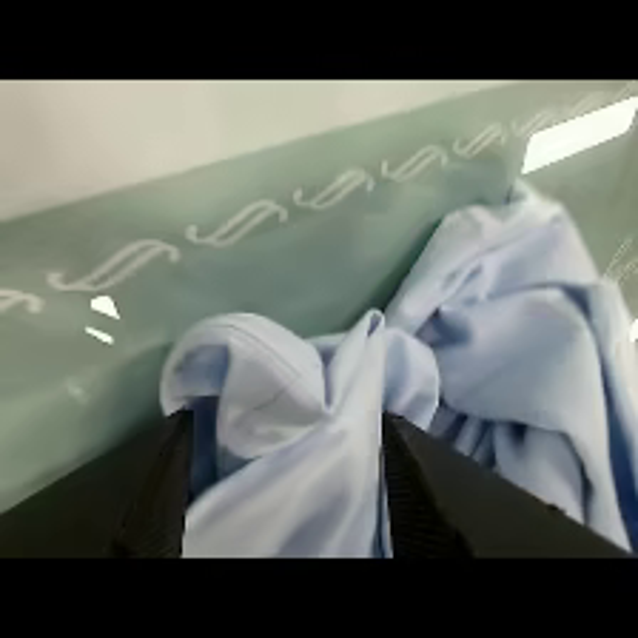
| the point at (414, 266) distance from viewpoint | 10 inches |
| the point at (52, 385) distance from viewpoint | 7 inches |
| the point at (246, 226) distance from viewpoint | 7 inches |
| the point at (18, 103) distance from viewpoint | 5 inches |
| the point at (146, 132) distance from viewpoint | 6 inches |
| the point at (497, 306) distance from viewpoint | 10 inches |
